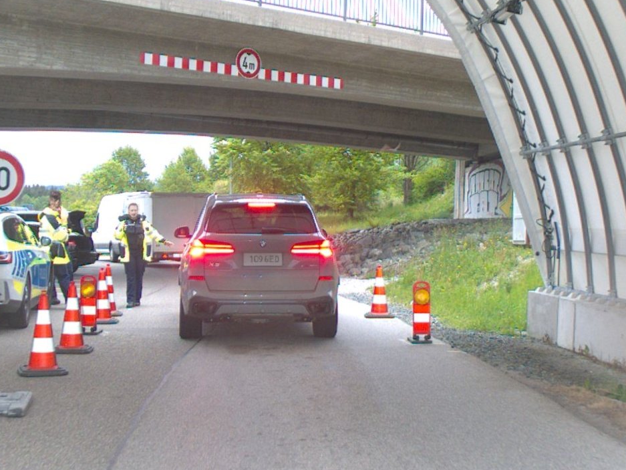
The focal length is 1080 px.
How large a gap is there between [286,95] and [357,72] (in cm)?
522

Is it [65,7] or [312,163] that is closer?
[65,7]

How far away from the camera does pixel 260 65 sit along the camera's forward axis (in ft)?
91.3

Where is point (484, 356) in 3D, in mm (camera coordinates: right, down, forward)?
(1950, 1317, 12287)

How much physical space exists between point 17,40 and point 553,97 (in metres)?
14.9

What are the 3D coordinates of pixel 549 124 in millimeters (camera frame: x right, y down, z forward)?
(3054, -1360, 13824)

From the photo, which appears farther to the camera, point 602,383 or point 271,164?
point 271,164

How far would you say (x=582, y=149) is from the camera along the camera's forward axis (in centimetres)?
1300

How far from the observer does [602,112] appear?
11999mm

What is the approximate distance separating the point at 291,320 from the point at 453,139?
1076 inches

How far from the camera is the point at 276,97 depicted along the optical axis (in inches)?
1344

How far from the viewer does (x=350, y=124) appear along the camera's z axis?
3584 cm

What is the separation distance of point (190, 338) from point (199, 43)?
14886mm

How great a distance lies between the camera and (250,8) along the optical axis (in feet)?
82.8

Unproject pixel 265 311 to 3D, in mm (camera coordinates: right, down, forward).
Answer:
(-553, 843, 12584)

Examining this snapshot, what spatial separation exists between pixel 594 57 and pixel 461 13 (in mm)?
3275

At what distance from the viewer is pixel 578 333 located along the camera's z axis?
42.7 feet

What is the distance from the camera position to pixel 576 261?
46.9 feet

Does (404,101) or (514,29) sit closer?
(514,29)

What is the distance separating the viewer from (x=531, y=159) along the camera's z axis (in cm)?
1474

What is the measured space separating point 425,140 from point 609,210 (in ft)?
103

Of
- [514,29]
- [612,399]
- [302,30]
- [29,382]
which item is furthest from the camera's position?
[302,30]

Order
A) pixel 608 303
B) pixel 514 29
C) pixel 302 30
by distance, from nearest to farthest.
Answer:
pixel 608 303 < pixel 514 29 < pixel 302 30
